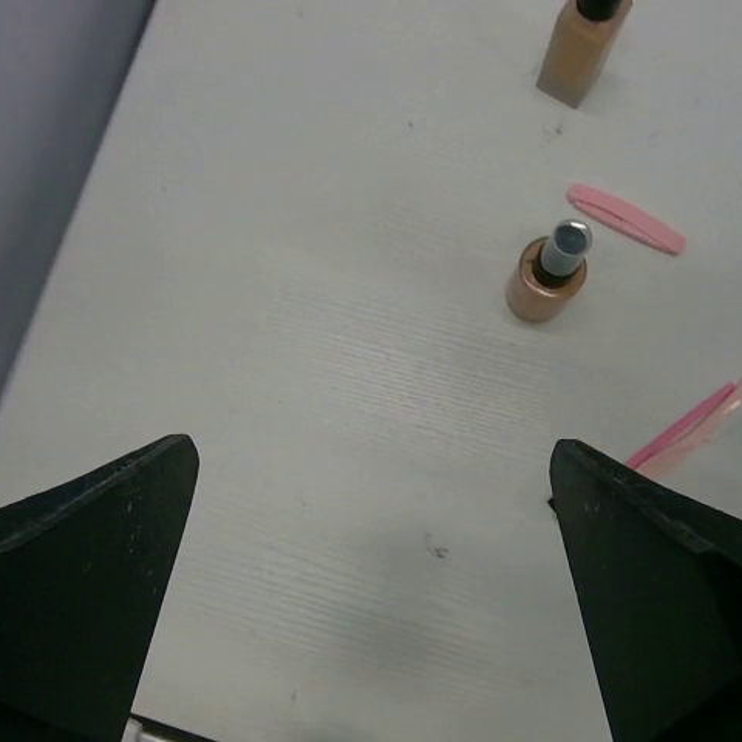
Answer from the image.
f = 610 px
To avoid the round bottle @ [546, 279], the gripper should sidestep left.
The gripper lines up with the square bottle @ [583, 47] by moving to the right.
